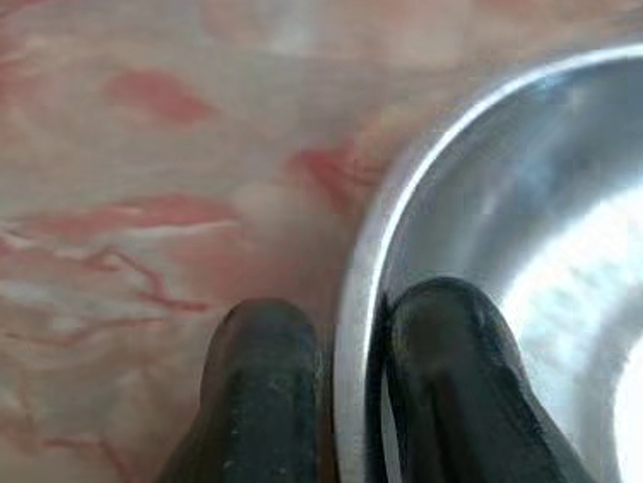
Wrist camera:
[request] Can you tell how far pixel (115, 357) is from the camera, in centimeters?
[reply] Roughly 12.4cm from the viewpoint.
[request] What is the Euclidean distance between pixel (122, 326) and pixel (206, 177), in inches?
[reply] Estimated: 1.7in.
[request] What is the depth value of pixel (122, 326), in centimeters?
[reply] Its depth is about 12.9cm.
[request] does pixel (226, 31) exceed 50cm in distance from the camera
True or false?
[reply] False
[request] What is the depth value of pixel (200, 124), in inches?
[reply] Looks like 6.7in.
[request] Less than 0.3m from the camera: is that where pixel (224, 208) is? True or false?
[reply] True
